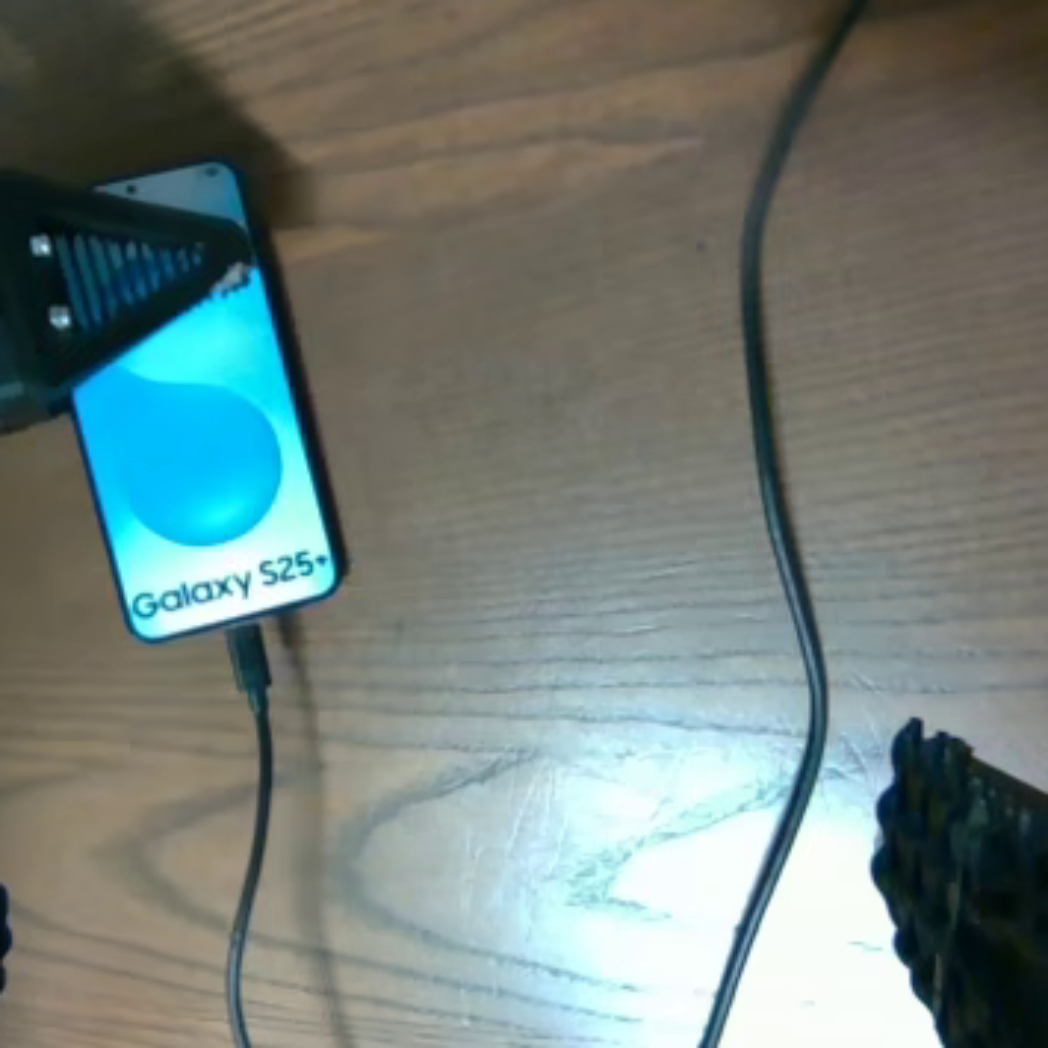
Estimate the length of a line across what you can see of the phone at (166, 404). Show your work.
Actual size ≈ 8.1 cm
Opposite edges: (78, 425), (300, 373)
Size in the image = √((300 - 78)² + (425 - 373)²) = 228 px
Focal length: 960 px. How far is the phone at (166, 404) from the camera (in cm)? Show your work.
Distance = focal length × actual size / size in the image = 960 × 8.1 / 228 = 34.1 cm
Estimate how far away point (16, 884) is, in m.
0.419
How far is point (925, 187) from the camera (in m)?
0.255
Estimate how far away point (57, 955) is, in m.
0.412
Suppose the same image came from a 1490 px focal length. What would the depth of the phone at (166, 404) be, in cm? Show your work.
Distance = focal length × actual size / size in the image = 1490 × 8.1 / 228 = 52.9 cm
